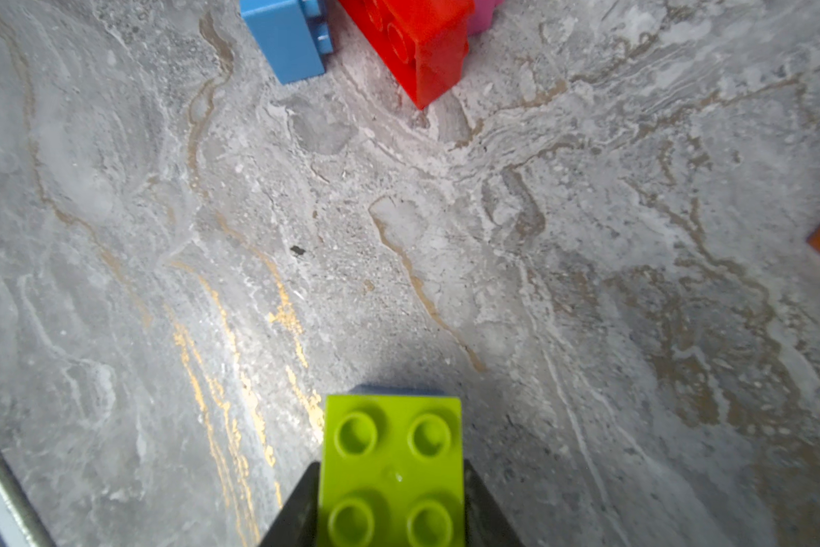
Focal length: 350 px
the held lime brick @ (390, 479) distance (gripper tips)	1.9 centimeters.
